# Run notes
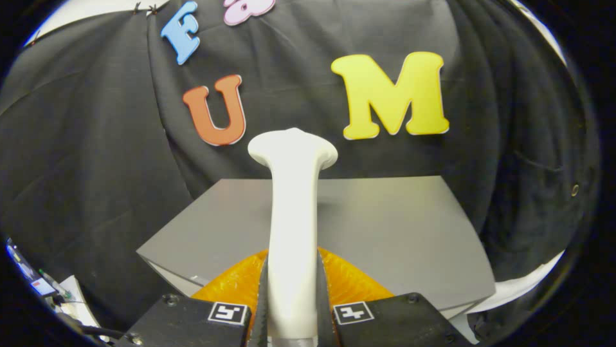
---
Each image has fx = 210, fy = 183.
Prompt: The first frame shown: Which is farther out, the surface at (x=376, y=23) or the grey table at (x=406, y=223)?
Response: The surface at (x=376, y=23).

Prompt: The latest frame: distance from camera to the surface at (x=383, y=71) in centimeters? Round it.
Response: About 53 centimeters.

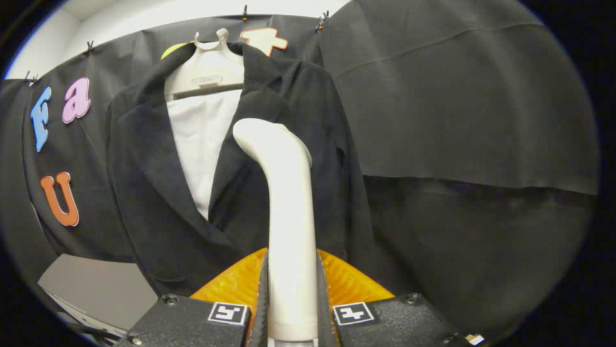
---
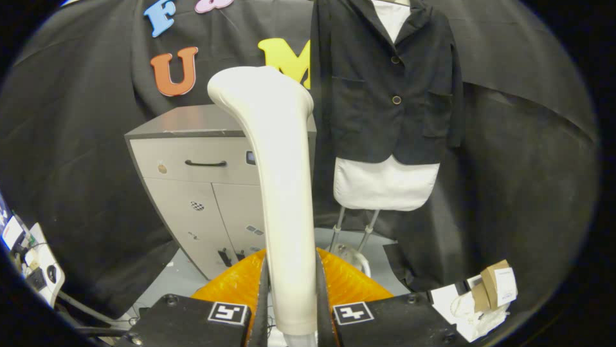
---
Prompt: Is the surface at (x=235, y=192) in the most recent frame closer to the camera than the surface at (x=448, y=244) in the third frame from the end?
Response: No.

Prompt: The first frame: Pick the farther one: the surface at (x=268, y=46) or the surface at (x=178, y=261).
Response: The surface at (x=268, y=46).

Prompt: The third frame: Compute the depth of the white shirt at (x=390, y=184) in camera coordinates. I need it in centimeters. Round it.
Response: About 60 centimeters.

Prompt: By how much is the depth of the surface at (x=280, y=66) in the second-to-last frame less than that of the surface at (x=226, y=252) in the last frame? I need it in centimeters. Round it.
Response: 41 centimeters.

